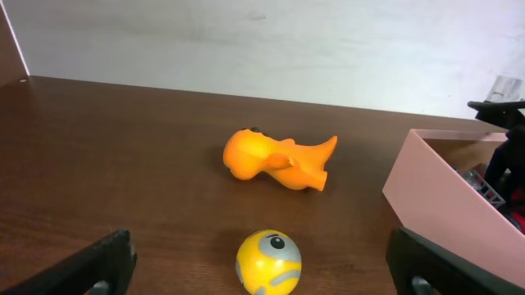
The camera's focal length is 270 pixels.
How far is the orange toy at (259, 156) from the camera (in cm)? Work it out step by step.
Real size ≈ 13.0 cm
Edges: (224, 153), (324, 163)
Apparent size = √((324 - 224)² + (163 - 153)²) = 100 px
Depth = focal length × real size / apparent size = 270 × 13.0 / 100 = 35.1 cm
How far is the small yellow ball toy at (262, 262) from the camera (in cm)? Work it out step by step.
Real size ≈ 5.4 cm
Edges: (236, 262), (300, 262)
Apparent size = 300 - 236 = 64 px
Depth = focal length × real size / apparent size = 270 × 5.4 / 64 = 22.8 cm
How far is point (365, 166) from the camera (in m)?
0.427
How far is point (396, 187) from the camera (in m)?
0.348
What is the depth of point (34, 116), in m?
0.463
